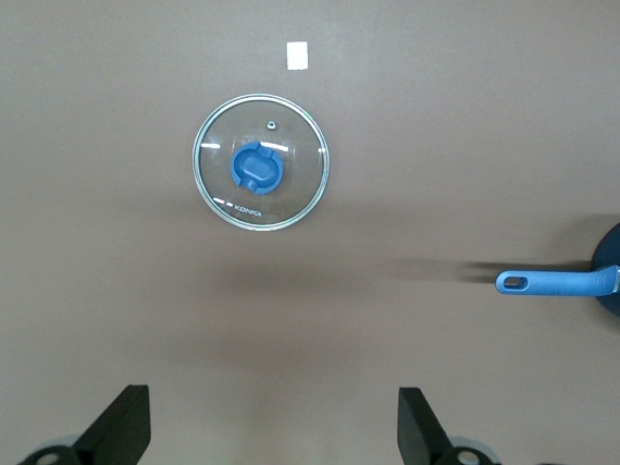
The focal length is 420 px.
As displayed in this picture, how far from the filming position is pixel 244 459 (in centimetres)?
65.0

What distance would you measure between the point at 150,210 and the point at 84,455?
1.520 ft

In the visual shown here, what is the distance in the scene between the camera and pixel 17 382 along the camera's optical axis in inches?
23.87

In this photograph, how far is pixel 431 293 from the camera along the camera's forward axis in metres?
0.584

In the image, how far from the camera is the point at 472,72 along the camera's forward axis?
50.4 centimetres

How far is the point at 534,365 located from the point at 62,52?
2.455ft

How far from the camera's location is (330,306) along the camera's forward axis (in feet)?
1.917

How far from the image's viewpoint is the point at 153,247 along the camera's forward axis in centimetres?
55.5

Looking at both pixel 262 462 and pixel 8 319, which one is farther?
pixel 262 462

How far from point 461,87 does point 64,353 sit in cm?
64.4

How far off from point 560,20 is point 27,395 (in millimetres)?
870

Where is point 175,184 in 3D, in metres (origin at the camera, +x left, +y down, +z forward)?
(0.171, -0.061, 0.533)

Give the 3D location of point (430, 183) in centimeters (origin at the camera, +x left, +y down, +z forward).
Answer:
(-15.3, -6.2, 54.1)

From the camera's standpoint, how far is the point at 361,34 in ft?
1.605

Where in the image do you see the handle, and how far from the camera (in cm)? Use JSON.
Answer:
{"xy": [560, 283], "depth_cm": 49.4}

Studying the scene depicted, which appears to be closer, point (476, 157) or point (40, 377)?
point (476, 157)

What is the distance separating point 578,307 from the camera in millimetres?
595

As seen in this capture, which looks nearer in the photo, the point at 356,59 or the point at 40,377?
the point at 356,59
